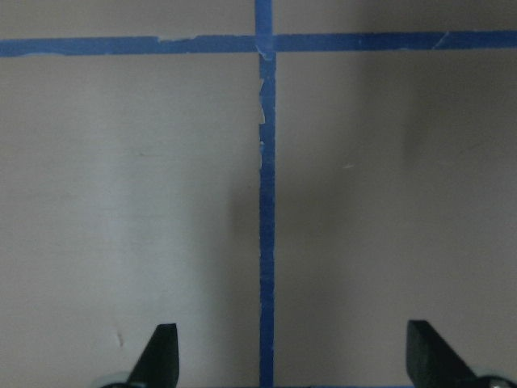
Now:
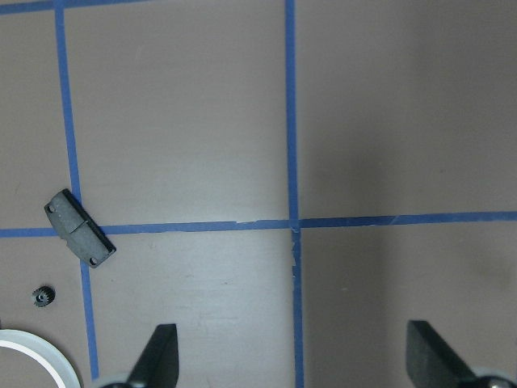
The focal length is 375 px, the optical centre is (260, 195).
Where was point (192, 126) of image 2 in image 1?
out of view
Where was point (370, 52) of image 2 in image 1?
out of view
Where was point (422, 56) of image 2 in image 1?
out of view
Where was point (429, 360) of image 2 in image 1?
on the gripper
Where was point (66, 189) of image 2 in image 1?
out of view
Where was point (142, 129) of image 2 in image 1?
out of view
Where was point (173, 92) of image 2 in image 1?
out of view
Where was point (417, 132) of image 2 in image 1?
out of view
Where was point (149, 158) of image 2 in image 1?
out of view
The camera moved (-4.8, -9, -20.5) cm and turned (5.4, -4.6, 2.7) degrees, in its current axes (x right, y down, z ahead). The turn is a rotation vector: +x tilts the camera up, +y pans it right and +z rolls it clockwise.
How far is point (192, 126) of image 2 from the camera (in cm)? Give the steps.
Same point in image 1: out of view, so can't triangulate
Estimated depth ≈ 39.8 cm
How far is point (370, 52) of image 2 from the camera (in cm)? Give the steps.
Same point in image 1: out of view, so can't triangulate
Estimated depth ≈ 37.4 cm
